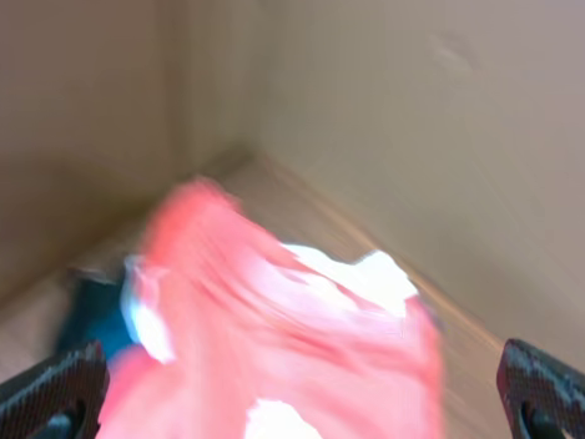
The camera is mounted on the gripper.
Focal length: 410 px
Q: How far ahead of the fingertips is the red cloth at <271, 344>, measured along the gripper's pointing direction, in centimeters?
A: 22.9 cm
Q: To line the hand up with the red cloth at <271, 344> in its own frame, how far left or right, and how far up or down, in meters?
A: Left 0.034 m and down 0.216 m
